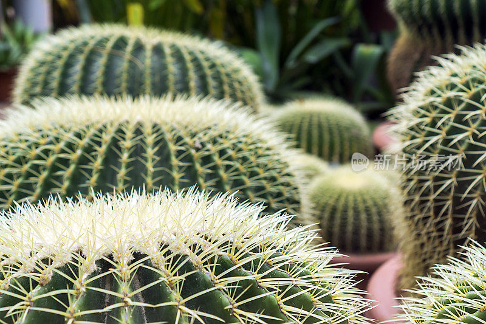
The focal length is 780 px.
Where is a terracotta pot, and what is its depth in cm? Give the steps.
Position in the image: (385, 292)
Edges: (381, 321), (389, 259)
Apparent size = √((389 − 381)² + (321 − 259)²) = 63 px
Actual size ≈ 10.1 cm
Depth = focal length × actual size / apparent size = 780 × 10.1 / 63 = 125.0 cm
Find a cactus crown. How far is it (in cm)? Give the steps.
Position in the image: (134, 66)
Edges: (25, 61), (254, 75)
Apparent size = √((254 − 25)² + (75 − 61)²) = 229 px
Actual size ≈ 43.7 cm
Depth = focal length × actual size / apparent size = 780 × 43.7 / 229 = 148.8 cm
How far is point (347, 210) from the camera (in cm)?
167.8
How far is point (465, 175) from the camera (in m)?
1.082
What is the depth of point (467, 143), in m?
1.068
